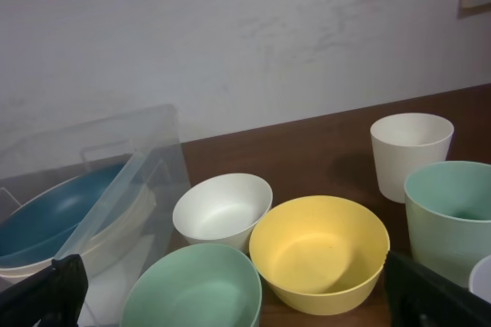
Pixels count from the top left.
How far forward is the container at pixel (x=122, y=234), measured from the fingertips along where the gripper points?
Looks like 0.155 metres.

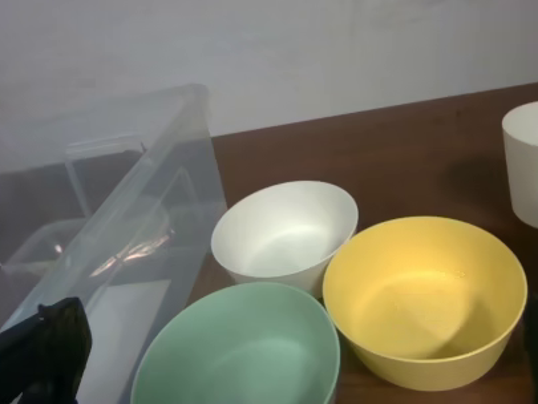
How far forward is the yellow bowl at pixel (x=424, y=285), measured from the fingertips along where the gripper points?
Looks like 0.179 metres.

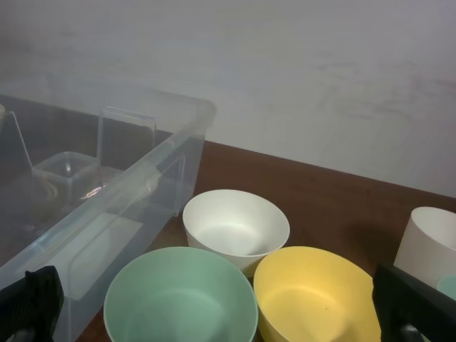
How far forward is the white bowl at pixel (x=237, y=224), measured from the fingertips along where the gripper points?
Looks like 0.266 metres.

